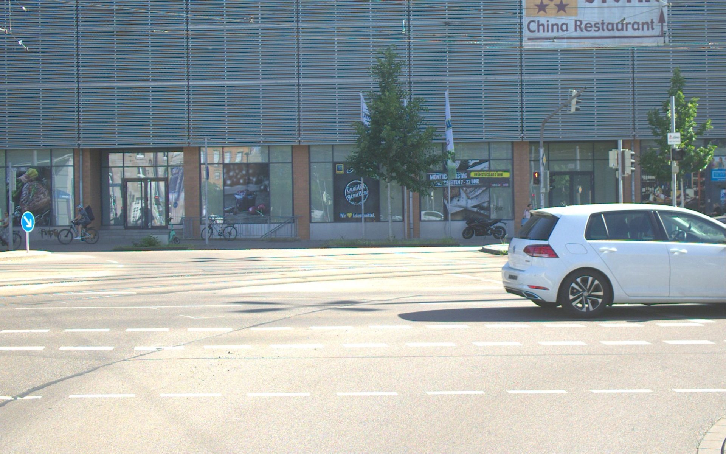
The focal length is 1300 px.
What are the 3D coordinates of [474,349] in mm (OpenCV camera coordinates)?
(1159, 1278, 13135)

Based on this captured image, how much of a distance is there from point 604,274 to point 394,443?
27.5 ft

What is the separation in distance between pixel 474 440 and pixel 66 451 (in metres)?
2.59

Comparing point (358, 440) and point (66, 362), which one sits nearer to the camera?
point (358, 440)

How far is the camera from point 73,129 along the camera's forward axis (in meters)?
63.1

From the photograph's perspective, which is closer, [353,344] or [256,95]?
[353,344]

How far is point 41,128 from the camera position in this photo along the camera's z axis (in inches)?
2486

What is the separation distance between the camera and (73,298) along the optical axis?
19561 millimetres

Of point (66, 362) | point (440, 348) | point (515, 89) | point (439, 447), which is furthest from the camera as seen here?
point (515, 89)

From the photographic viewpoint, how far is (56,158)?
6411 centimetres

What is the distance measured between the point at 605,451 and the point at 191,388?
3.77 meters

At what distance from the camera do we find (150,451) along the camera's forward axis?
313 inches

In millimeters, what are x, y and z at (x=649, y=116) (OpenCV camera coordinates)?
(13851, -5021, 62033)

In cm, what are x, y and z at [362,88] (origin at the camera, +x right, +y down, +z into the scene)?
(9, -641, 6249)

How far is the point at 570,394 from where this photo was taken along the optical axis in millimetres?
10440

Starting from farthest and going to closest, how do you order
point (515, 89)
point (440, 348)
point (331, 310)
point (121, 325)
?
1. point (515, 89)
2. point (331, 310)
3. point (121, 325)
4. point (440, 348)

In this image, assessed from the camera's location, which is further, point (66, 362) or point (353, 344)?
point (353, 344)

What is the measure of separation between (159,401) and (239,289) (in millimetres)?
11487

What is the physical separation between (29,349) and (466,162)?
159 ft

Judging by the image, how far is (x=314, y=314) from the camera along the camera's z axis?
55.9 feet

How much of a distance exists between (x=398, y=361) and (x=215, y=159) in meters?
52.1

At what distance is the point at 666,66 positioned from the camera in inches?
2446

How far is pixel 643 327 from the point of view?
1540cm
